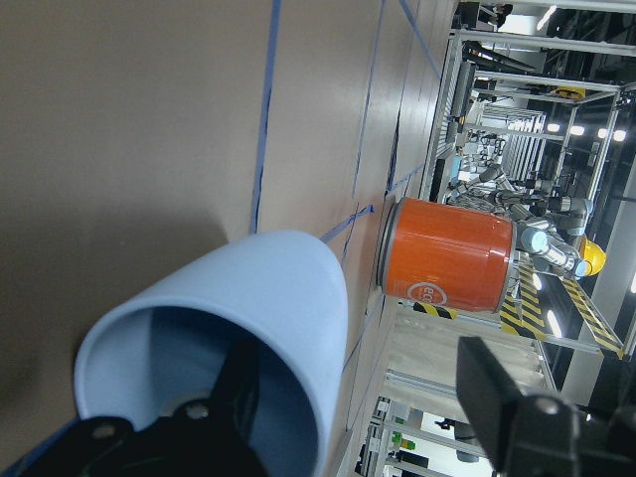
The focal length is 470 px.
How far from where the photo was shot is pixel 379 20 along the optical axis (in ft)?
1.423

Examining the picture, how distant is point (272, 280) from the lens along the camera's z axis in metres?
0.145

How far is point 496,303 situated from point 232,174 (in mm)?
643

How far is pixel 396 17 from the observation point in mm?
502

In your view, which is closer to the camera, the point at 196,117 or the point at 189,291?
the point at 189,291

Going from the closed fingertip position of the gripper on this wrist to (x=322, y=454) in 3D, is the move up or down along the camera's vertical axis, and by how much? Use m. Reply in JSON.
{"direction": "down", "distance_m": 0.024}

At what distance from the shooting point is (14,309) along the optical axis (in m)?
0.118

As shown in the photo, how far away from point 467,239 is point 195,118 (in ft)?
2.078

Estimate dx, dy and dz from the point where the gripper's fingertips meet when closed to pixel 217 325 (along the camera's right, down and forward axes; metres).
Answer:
(-0.060, 0.000, 0.046)

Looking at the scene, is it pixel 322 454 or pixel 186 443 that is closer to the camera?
pixel 186 443

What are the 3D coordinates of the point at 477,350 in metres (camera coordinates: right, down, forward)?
(0.043, 0.032, 0.133)

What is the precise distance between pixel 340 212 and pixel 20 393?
337 mm

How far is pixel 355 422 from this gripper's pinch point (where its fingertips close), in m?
0.861

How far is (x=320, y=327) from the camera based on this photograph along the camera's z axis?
0.146m

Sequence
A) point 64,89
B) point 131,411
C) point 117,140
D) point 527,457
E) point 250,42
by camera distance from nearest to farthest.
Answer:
point 527,457, point 64,89, point 117,140, point 131,411, point 250,42

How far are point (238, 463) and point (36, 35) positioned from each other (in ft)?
0.344

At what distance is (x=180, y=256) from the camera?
0.188m

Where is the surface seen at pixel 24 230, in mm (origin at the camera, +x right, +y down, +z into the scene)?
(-76, -2, 116)

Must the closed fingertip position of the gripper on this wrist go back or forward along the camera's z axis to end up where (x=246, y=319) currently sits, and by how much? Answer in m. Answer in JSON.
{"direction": "back", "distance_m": 0.039}

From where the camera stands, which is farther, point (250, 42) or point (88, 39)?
point (250, 42)

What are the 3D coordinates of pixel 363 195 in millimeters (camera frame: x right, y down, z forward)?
(43, -48, 536)

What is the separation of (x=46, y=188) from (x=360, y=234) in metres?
0.467

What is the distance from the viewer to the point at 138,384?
172mm

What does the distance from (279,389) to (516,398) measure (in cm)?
8.2

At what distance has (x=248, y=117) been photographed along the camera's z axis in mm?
221

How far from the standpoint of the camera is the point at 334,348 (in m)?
0.153

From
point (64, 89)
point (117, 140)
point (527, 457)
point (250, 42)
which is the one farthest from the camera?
point (250, 42)
